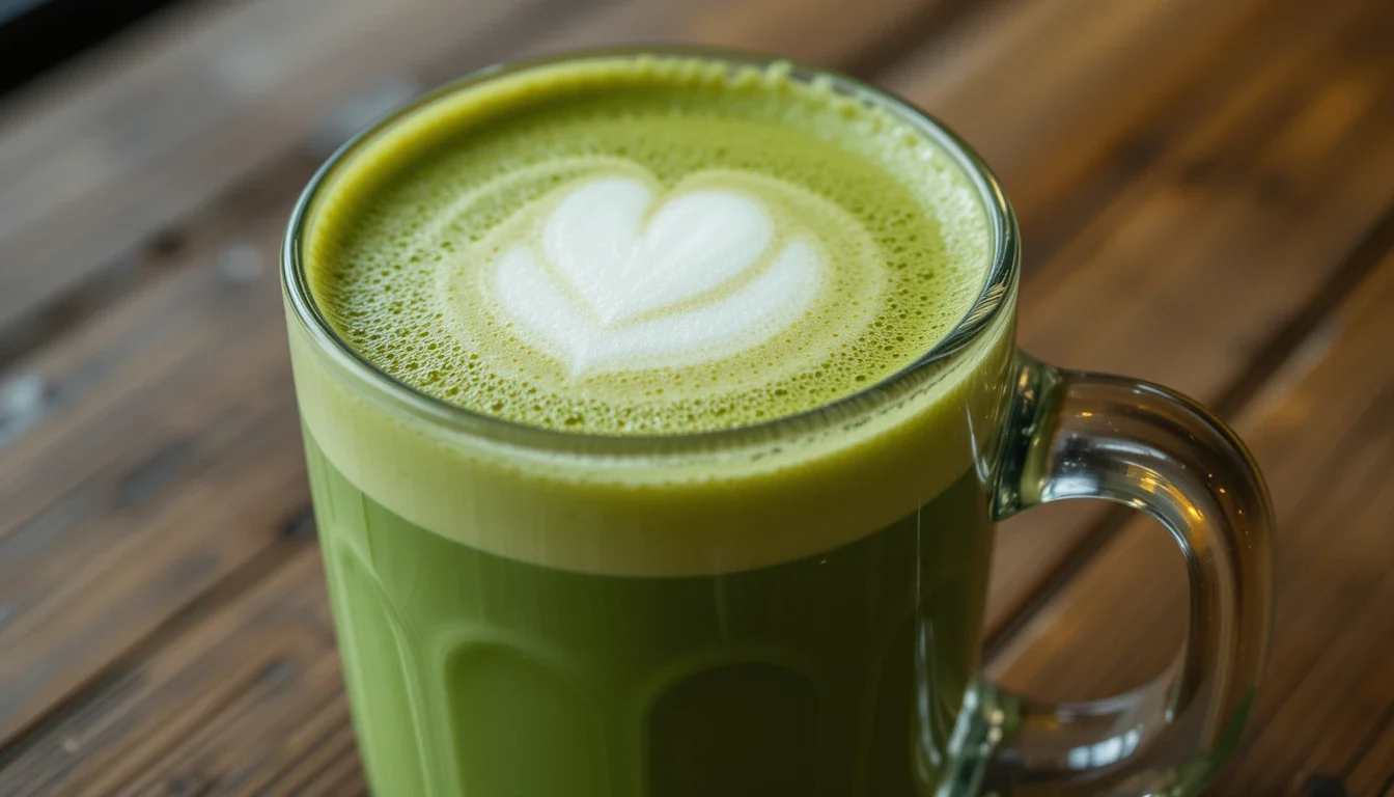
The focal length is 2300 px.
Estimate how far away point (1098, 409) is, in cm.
28.6
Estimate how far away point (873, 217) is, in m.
0.310
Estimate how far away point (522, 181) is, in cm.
31.7
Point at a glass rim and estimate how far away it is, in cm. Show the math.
Pixel: (660, 441)
Edge pixels: (291, 302), (1016, 241)
Apparent span = sqrt((1016 - 291)^2 + (302 - 241)^2) = 728 px
Real span ≈ 8.5 cm
Distance from the camera = focal length * real span / apparent span = 2300 * 8.5 / 728 = 26.9 cm
